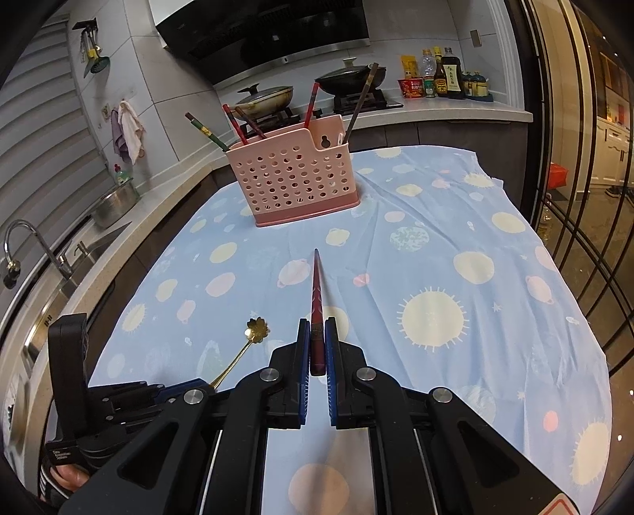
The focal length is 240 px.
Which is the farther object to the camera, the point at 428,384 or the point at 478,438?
the point at 428,384

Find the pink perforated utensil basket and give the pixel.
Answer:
[295, 180]

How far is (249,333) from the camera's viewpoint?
250 millimetres

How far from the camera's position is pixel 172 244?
0.48 metres

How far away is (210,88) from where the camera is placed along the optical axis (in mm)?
1026

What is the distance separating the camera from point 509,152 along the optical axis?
67.3 cm

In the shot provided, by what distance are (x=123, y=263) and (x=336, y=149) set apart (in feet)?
1.79

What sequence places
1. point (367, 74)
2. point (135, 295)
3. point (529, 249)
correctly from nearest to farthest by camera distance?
point (529, 249), point (135, 295), point (367, 74)

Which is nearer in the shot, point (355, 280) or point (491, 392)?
point (491, 392)

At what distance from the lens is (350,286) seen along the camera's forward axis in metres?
0.27

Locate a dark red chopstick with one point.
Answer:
(316, 289)

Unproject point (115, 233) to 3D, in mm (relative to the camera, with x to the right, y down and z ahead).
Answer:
(-651, -105, 585)

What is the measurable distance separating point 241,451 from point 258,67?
146.3cm

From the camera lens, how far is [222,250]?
0.39 meters

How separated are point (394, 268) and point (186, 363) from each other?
0.26 meters

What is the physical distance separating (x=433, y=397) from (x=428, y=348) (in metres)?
0.14

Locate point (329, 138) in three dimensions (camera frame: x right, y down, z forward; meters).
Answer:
(0.018, -0.210, 0.364)

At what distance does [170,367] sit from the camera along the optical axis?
0.782 ft

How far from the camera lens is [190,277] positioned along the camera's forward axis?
0.36m

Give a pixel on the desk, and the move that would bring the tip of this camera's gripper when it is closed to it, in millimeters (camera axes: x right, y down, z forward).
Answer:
(436, 254), offset (137, -51, 134)
